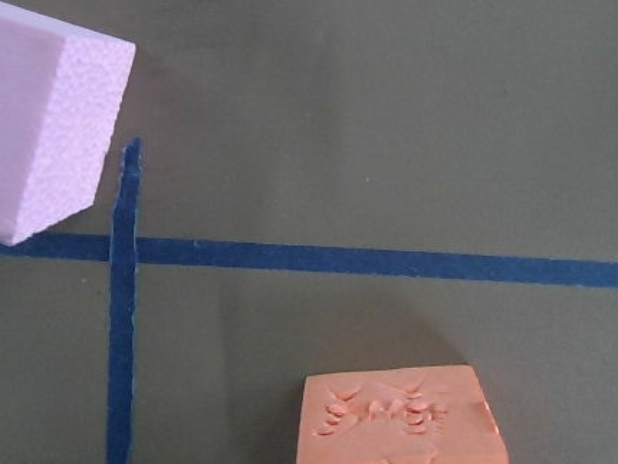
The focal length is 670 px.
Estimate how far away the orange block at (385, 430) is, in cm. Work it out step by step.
Physical span ≈ 6.2 cm
Edges: (299, 430), (499, 430)
Apparent span = 499 − 299 = 200 px
Distance from the camera = focal length × physical span ÷ apparent span = 670 × 6.2 ÷ 200 = 20.8 cm
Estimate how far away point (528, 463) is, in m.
0.255
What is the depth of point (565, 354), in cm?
25.0
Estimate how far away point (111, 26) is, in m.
0.233
